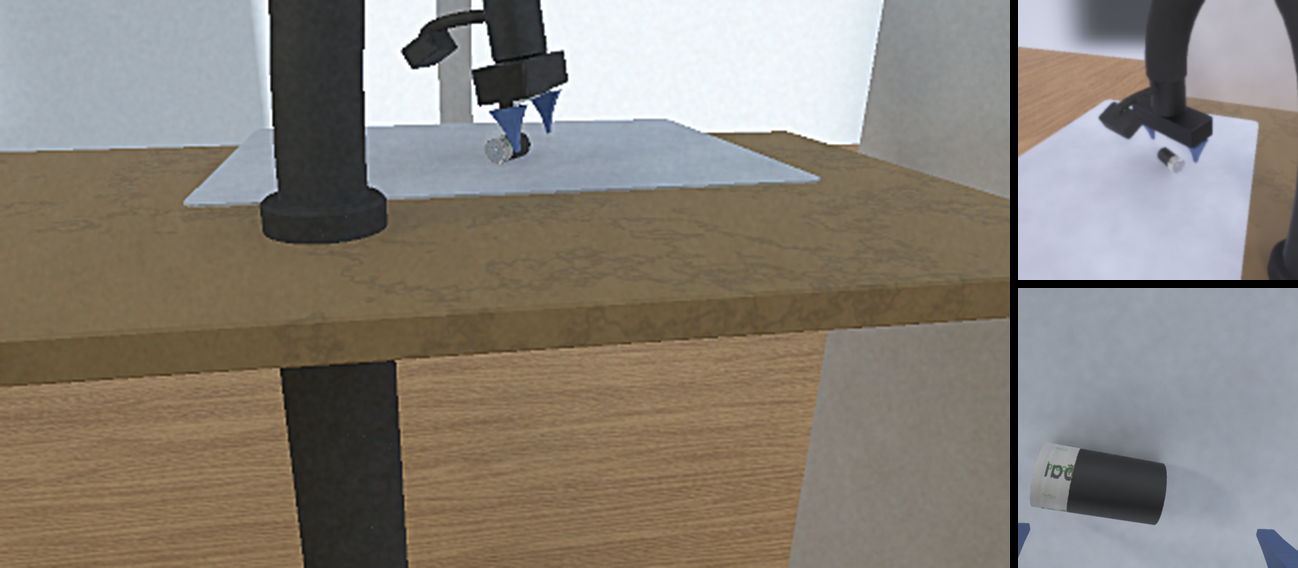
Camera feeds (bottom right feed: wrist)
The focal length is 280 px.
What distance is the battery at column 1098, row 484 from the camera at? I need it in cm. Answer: approx. 10cm
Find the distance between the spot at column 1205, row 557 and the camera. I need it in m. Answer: approx. 0.17m
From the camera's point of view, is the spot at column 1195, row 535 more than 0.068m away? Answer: yes
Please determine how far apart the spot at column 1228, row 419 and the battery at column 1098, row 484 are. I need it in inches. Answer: approx. 2in
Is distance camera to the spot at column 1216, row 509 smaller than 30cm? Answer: yes
